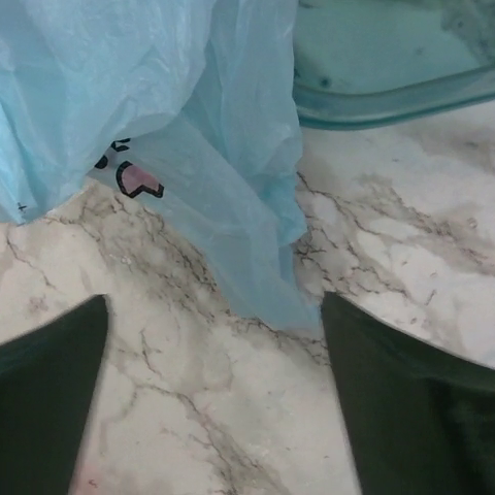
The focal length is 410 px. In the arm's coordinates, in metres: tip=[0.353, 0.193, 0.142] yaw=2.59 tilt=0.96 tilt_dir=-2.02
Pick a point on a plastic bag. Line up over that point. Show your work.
Plastic bag: pixel (19, 90)
Spot straight below the gripper: (249, 294)
Gap right in the picture ≈ -0.061 m
Gap up in the picture ≈ 0.073 m
Picture right, in the arm's axes = (cos(yaw), sin(yaw)) = (cos(2.59), sin(2.59)) = (-0.852, 0.524)
Picture up, in the arm's axes = (-sin(yaw), cos(yaw)) = (-0.524, -0.852)
Move = gap right × picture right + gap up × picture up = -0.061 × (-0.852, 0.524) + 0.073 × (-0.524, -0.852) = (0.014, -0.094) m
New position = tip + move = (0.353, 0.193) + (0.014, -0.094) = (0.367, 0.099) m
Distance to move = √(0.014² + (-0.094)²) = 0.095 m
Lined up before the move (within 0.02 m)? 0.095 ≥ 0.02, so no
